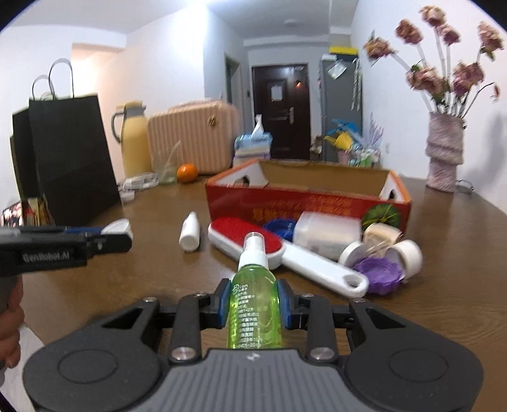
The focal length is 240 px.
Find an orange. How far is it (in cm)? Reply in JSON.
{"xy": [187, 172], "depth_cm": 66.2}
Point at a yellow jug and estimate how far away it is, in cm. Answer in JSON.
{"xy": [132, 138], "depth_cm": 73.6}
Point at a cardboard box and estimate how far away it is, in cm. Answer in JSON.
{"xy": [259, 192], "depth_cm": 34.7}
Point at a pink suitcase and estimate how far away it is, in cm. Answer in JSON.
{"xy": [206, 127], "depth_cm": 66.3}
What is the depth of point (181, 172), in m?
0.662
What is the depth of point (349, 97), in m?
2.534
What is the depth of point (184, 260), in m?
0.305
